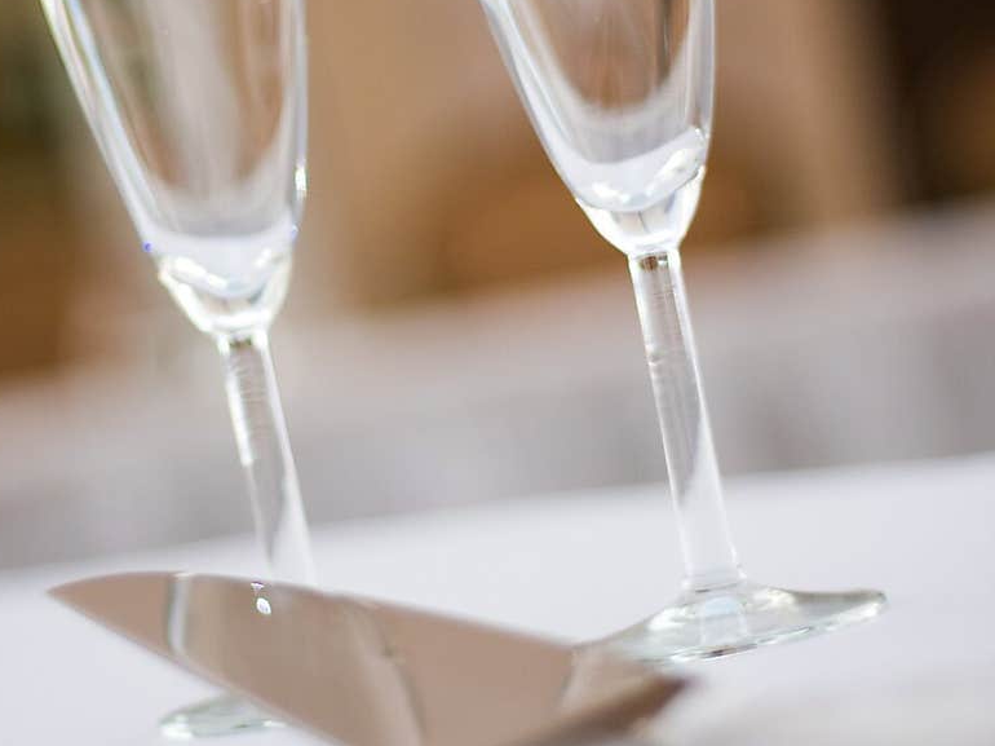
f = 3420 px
**Length of the glass foot base at 741,619 (longest side) in centimeters?**
5.1 cm.

**Width across the glass stem at 682,422, please. (in centimeters)**
0.9 cm.

**longest dimension the glass stem at 682,422
(in centimeters)**
6.3 cm.

**Depth estimate for the silver cake server, please. (in centimeters)**
57.5 cm.

